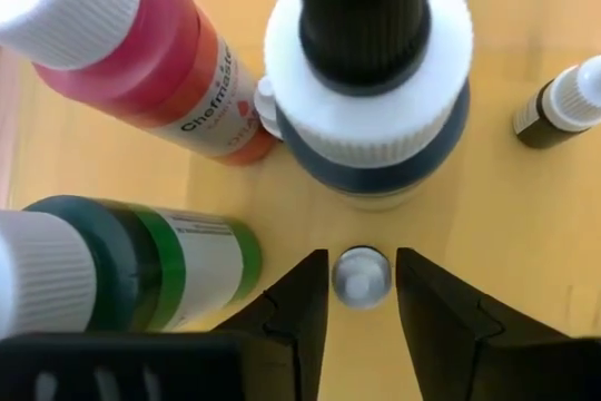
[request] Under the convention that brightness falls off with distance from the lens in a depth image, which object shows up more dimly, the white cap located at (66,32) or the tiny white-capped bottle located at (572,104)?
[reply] The tiny white-capped bottle
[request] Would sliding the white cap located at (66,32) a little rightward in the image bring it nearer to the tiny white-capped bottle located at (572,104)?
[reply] Yes
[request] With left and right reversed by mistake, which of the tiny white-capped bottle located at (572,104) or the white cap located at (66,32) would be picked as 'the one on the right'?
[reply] The white cap
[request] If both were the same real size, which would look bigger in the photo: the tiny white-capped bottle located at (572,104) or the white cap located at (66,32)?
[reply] The white cap
